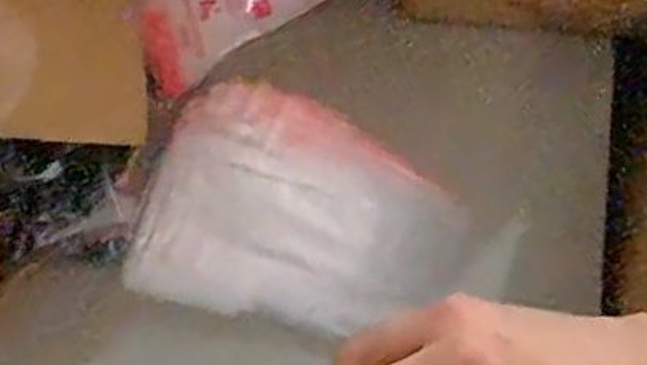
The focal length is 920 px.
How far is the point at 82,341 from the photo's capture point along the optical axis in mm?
583

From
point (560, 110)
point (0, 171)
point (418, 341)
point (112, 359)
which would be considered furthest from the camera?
point (560, 110)

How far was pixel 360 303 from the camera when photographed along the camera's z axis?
593 mm

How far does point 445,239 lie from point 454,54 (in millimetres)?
139

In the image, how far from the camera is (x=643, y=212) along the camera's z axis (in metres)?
0.649

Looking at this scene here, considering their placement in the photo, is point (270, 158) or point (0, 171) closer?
point (0, 171)

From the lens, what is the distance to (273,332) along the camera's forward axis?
0.590 m

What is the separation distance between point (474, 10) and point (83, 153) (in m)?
0.284

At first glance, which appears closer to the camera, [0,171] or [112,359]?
[0,171]

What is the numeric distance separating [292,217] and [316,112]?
0.267ft

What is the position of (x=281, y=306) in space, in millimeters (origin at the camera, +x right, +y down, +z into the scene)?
(-27, 79, 586)

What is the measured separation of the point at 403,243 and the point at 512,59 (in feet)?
0.507

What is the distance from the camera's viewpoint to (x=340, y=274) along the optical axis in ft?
1.949

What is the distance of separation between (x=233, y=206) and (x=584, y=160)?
25.4 centimetres

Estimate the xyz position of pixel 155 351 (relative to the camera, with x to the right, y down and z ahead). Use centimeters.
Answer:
(-10.9, 10.9, 59.2)

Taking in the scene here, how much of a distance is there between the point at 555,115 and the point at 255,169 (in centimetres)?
21.8

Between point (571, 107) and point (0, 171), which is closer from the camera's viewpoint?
point (0, 171)

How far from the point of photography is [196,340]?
594mm

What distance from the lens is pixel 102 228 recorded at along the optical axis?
0.577m

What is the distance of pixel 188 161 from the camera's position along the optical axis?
604mm

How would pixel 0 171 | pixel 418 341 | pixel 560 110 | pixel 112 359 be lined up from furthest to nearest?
pixel 560 110
pixel 112 359
pixel 0 171
pixel 418 341

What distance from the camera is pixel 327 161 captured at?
0.609 m

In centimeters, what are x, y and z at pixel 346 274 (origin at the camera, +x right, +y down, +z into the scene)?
(1.5, 6.0, 59.5)
